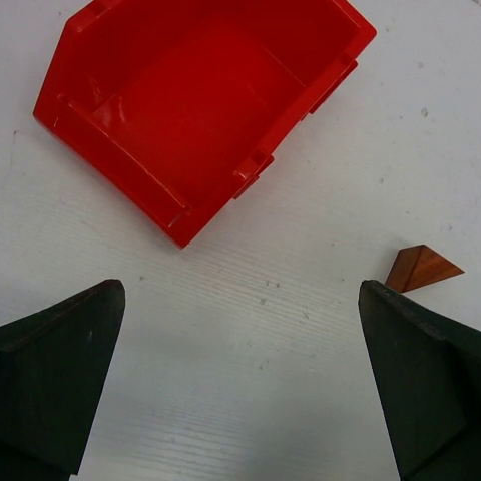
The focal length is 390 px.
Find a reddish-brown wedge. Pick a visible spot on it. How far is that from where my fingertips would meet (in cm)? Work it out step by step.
Where the fingertips would meet: pixel (237, 308), depth ≈ 14.8 cm
Reddish-brown wedge: pixel (423, 268), depth ≈ 28.7 cm
Forward = object depth − fingertip depth = 28.7 − 14.8 = 13.9 cm
Right of the fingertips ≈ 12.9 cm
Down from the fingertips ≈ -0.6 cm
Straight-line distance = √(forward² + right² + down²) = √(13.9² + 12.9² + (-0.6)²) = 19.0 cm
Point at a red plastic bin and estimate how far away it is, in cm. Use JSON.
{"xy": [202, 90], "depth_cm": 28.7}
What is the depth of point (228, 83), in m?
0.294
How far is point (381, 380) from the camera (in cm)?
12.5
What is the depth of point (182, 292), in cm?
26.3
